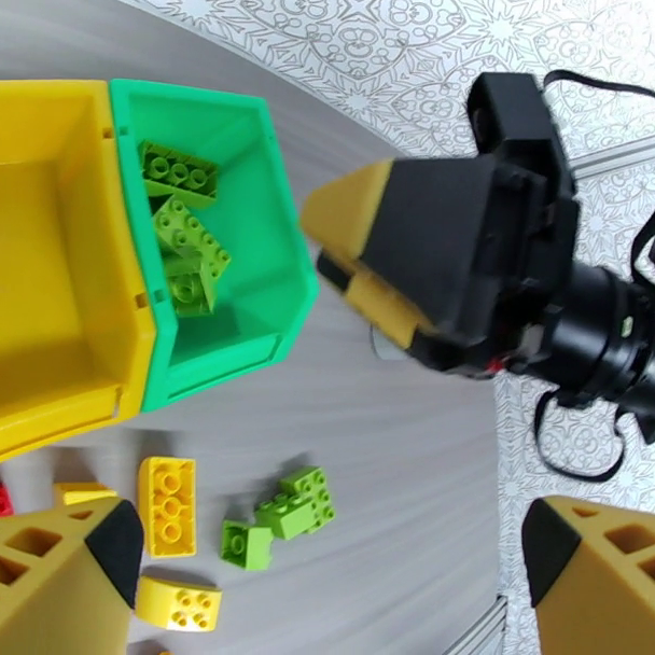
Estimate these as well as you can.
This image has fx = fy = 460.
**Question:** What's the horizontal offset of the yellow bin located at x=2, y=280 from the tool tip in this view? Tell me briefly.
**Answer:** For the yellow bin located at x=2, y=280: 7.2 inches left.

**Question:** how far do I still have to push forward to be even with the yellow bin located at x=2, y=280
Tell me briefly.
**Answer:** Approx. 5.5 inches.

